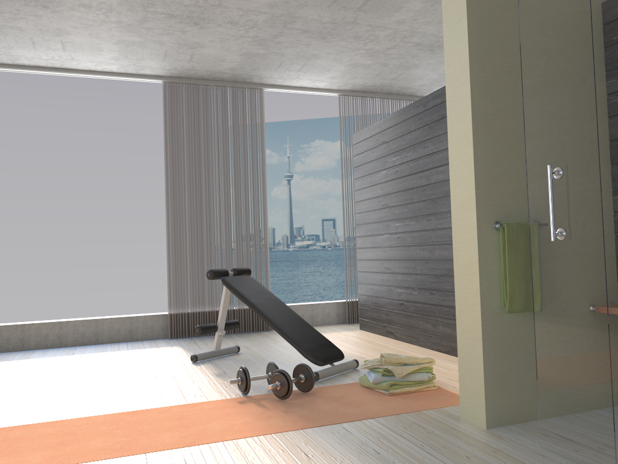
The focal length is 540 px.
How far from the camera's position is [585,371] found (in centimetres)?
200

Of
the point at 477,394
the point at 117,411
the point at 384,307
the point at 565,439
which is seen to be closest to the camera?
the point at 565,439

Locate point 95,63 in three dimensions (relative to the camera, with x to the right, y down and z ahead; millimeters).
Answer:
(-2085, -1638, 5217)

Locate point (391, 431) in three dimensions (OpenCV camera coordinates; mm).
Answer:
(391, 940, 2521)

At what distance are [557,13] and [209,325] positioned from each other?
3329mm

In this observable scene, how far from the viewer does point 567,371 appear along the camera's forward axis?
209cm

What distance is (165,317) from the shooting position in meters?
5.66

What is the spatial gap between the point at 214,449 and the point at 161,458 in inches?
9.0

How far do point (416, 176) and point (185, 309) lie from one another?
2776mm

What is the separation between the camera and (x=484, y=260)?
2550mm

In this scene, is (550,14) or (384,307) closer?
(550,14)

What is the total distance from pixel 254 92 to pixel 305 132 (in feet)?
99.4

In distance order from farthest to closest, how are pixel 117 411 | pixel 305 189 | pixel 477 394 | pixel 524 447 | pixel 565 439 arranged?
pixel 305 189, pixel 117 411, pixel 477 394, pixel 524 447, pixel 565 439

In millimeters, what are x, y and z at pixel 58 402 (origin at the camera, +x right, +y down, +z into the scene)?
(-1528, 1035, 3262)

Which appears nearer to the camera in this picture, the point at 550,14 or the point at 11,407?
the point at 550,14

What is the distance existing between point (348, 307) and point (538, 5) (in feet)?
15.1

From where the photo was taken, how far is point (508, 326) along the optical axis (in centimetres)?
258

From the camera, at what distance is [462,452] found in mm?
2238

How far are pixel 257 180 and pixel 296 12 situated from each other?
214 centimetres

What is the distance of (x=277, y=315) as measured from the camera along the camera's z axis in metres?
4.00

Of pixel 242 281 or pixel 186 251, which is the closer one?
pixel 242 281

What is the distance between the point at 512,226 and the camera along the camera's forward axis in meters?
2.54

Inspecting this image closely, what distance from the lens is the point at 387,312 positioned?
17.2 ft
